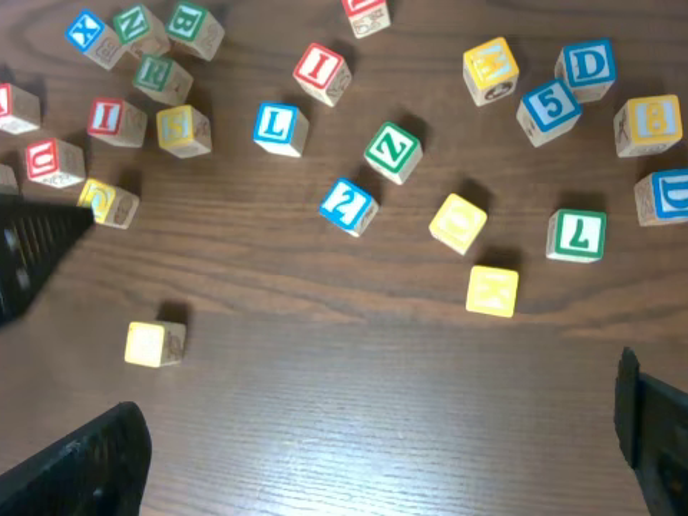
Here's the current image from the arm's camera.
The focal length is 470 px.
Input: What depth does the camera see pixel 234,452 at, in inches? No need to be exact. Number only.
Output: 14
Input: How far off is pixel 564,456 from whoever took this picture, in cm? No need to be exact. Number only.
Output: 31
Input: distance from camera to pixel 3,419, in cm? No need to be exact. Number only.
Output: 42
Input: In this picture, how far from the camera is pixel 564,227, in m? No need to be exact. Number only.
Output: 0.30
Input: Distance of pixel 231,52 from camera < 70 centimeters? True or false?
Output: True
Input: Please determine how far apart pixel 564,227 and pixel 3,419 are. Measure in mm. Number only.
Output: 485
